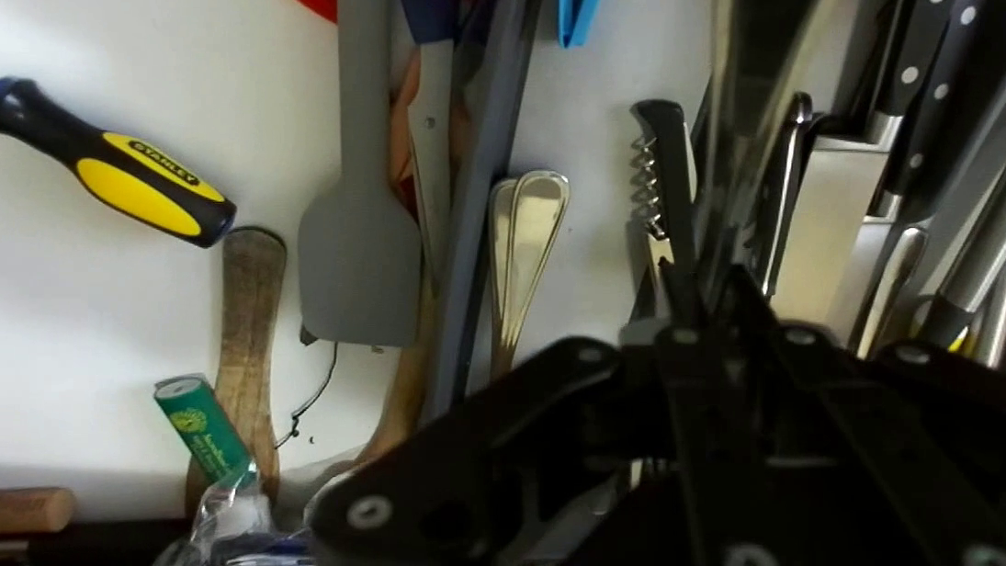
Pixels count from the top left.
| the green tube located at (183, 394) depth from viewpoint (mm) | 332 |
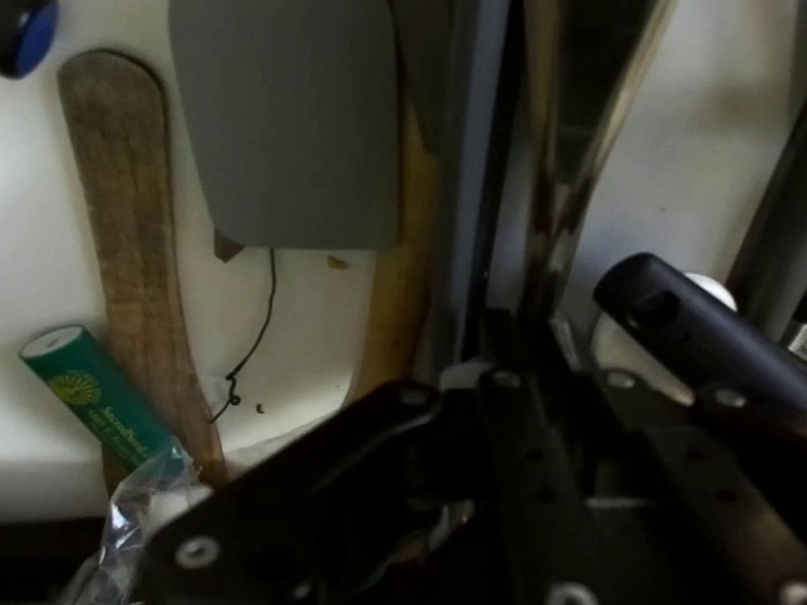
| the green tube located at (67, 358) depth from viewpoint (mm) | 209 |
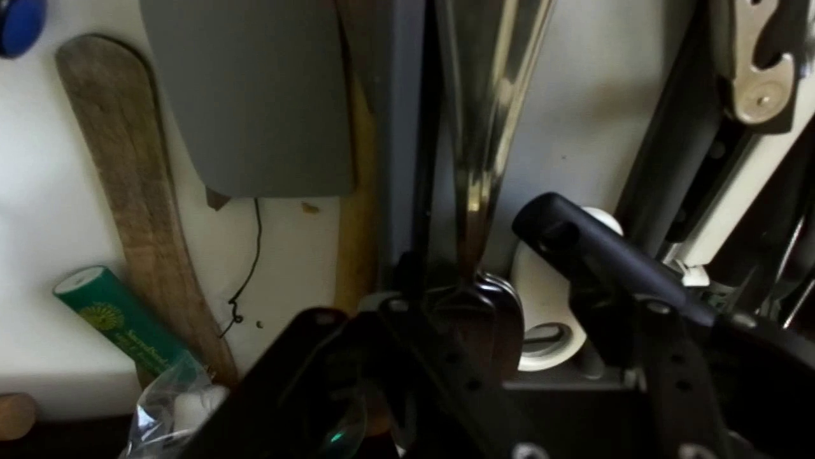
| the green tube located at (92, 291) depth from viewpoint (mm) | 181 |
